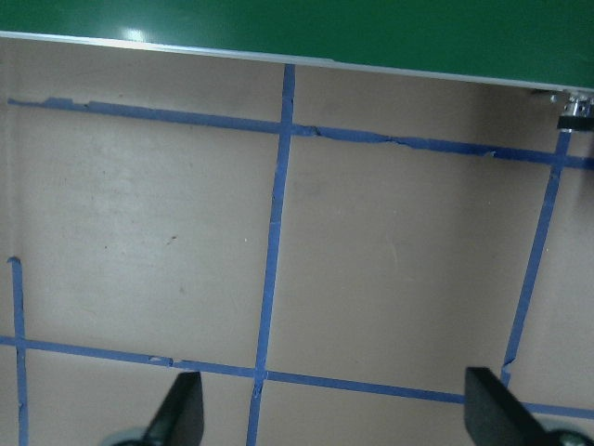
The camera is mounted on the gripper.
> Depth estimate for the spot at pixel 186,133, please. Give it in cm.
Seen from the camera, the spot at pixel 186,133 lies at a depth of 38.3 cm.
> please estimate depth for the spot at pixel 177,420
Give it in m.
Relative to the camera, the spot at pixel 177,420 sits at a depth of 0.117 m.
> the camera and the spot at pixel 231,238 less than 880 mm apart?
Yes
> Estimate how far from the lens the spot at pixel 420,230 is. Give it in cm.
From the viewpoint of this photo, the spot at pixel 420,230 is 39.1 cm away.
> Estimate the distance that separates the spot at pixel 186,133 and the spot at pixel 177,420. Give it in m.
The straight-line distance between the spot at pixel 186,133 and the spot at pixel 177,420 is 0.305 m.
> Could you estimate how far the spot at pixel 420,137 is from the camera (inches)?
Looking through the camera, the spot at pixel 420,137 is about 14.7 in away.
